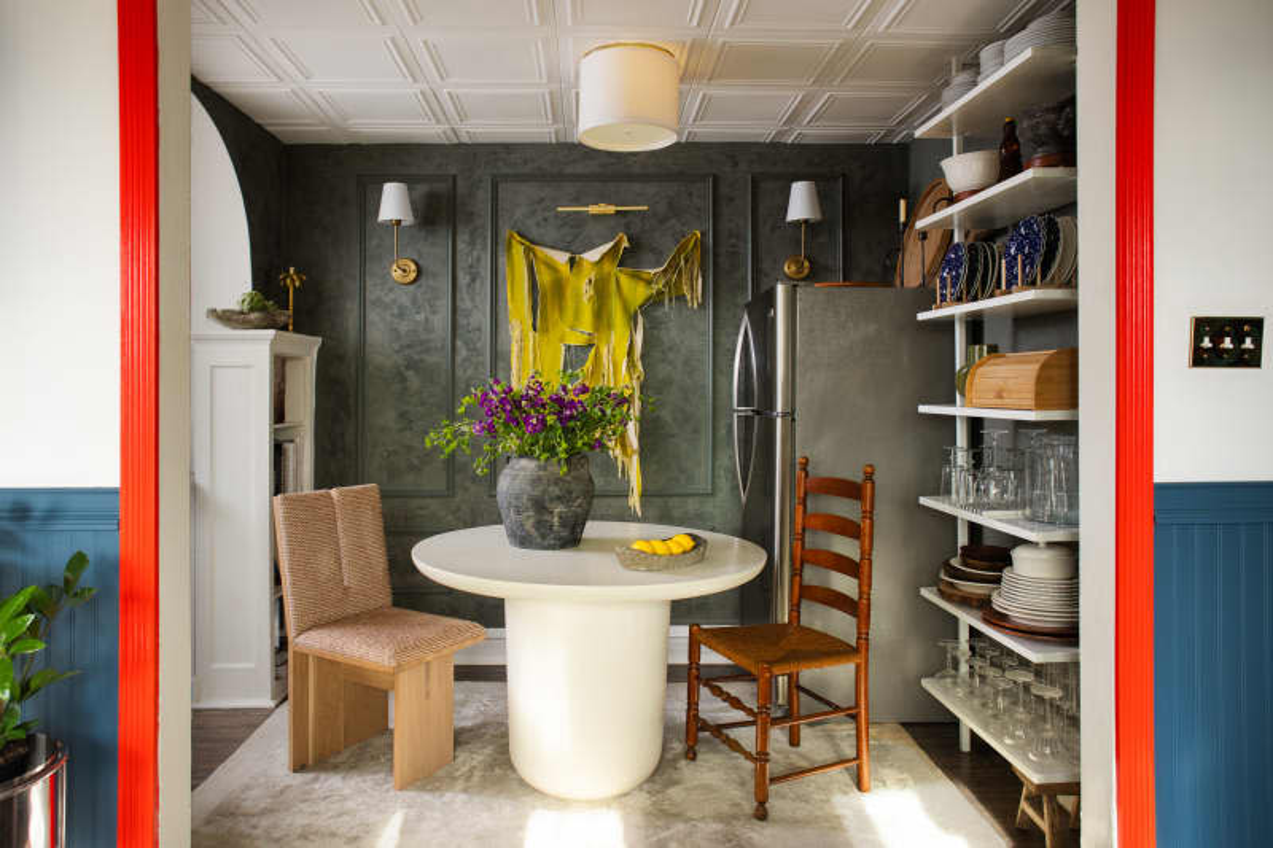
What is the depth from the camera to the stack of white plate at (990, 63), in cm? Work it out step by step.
Edge pixels: (1005, 41), (979, 80)
Actual size parallel to the image plane ≈ 14.3 cm
Size in pixels = √((1005 − 979)² + (80 − 41)²) = 47 px
Focal length ≈ 840 px
Distance = focal length × actual size ÷ size in pixels = 840 × 14.3 ÷ 47 = 255.6 cm
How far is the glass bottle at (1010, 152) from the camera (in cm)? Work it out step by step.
Edge pixels: (1010, 117), (1010, 177)
Actual size parallel to the image plane ≈ 18.5 cm
Size in pixels = 177 − 117 = 60 px
Distance = focal length × actual size ÷ size in pixels = 840 × 18.5 ÷ 60 = 259.0 cm
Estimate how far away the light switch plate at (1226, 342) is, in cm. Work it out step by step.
Edge pixels: (1189, 342), (1263, 342)
Actual size parallel to the image plane ≈ 16.7 cm
Size in pixels = 1263 − 1189 = 74 px
Distance = focal length × actual size ÷ size in pixels = 840 × 16.7 ÷ 74 = 189.6 cm
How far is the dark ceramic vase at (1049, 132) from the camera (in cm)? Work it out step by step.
Edge pixels: (1071, 96), (1071, 166)
Actual size parallel to the image plane ≈ 19.6 cm
Size in pixels = 166 − 96 = 70 px
Distance = focal length × actual size ÷ size in pixels = 840 × 19.6 ÷ 70 = 235.2 cm
